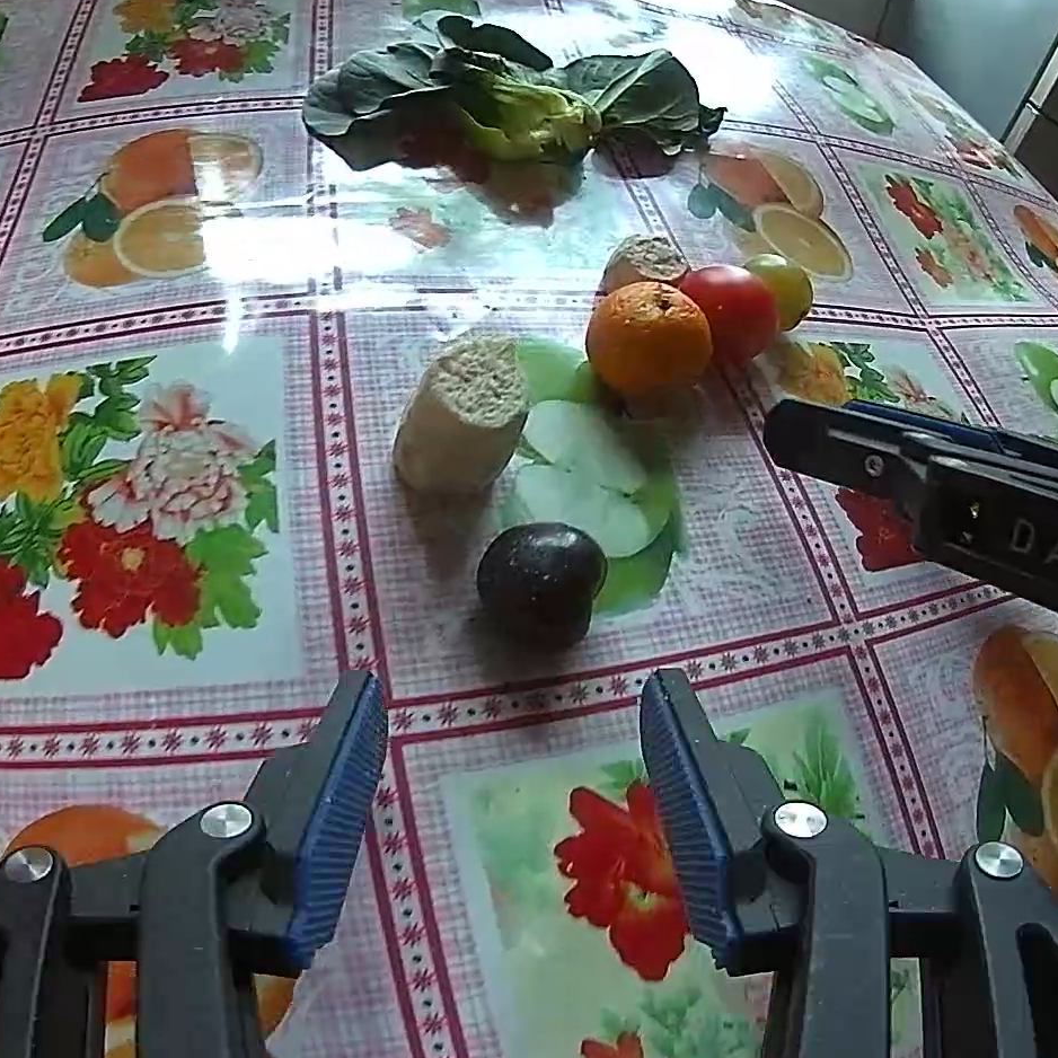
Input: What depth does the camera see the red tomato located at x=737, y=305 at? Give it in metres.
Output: 0.194 metres
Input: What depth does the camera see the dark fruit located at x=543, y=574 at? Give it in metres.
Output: 0.137 metres
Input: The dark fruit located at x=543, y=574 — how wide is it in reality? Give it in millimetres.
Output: 24 millimetres
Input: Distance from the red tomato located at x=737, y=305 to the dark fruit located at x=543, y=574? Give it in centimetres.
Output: 11.2 centimetres
